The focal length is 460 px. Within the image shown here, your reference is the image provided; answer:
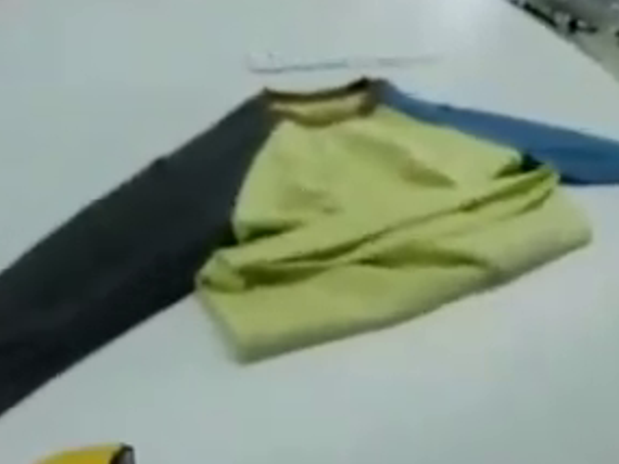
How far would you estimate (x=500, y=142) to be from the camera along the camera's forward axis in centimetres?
49.0

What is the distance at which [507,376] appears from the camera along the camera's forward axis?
0.944 feet

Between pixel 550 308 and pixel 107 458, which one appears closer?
pixel 107 458

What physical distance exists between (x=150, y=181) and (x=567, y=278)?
376 mm

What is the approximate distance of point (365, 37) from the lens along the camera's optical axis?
0.661m

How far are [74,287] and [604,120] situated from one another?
729mm

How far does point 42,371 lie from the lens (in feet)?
0.841

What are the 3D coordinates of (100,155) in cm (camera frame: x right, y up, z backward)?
(-20.4, 7.5, -41.2)

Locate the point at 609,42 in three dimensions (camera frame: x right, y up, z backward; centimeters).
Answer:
(291.7, 200.2, -364.6)

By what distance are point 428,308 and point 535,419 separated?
111 mm

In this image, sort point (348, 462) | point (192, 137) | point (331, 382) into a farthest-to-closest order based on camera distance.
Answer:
point (192, 137), point (331, 382), point (348, 462)

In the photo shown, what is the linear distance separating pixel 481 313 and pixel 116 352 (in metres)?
0.262

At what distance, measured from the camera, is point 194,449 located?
9.41 inches

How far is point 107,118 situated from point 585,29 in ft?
13.838

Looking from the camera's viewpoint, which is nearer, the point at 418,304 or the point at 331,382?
the point at 331,382

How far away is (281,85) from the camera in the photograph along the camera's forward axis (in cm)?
52.5

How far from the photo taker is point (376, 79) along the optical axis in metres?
0.519

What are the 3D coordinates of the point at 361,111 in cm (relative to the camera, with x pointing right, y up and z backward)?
(5.4, 13.2, -49.2)

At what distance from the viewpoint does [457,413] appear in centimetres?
26.7

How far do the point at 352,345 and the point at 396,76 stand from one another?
0.407 metres

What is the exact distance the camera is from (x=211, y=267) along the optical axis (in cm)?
31.5

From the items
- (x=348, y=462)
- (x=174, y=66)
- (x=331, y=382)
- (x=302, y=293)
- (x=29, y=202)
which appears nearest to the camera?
(x=348, y=462)
